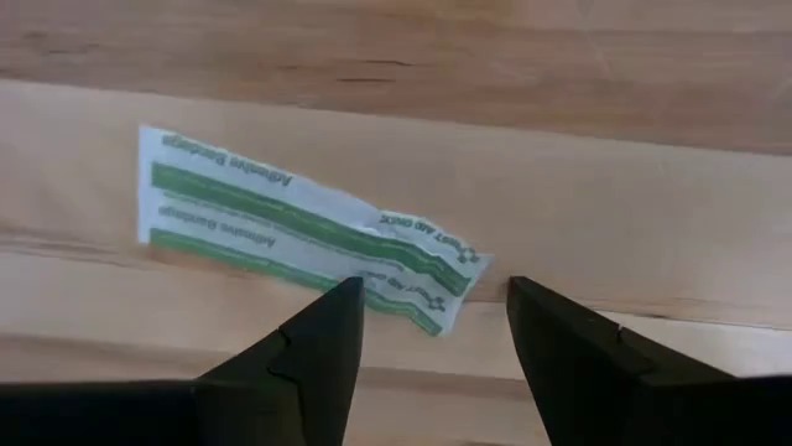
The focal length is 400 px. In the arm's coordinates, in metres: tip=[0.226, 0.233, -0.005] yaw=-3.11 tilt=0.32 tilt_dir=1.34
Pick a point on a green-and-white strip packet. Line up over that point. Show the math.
Green-and-white strip packet: pixel (229, 209)
Where the gripper would land: (442, 280)
Offset right in the picture ≈ -0.055 m
Offset up in the picture ≈ 0.022 m
Picture right, in the arm's axes = (cos(yaw), sin(yaw)) = (cos(-3.11), sin(-3.11)) = (-1.000, -0.032)
Picture up, in the arm's axes = (-sin(yaw), cos(yaw)) = (0.032, -1.000)
Move = offset right * picture right + offset up * picture up = -0.055 * (-1.000, -0.032) + 0.022 * (0.032, -1.000) = (0.056, -0.020) m
Target = tip + move = (0.226, 0.233) + (0.056, -0.020) = (0.282, 0.213) m
Length of the move = sqrt(0.056^2 + (-0.020)^2) = 0.059 m
Lined up before the move (within 0.02 m)? 0.059 >= 0.02, so no
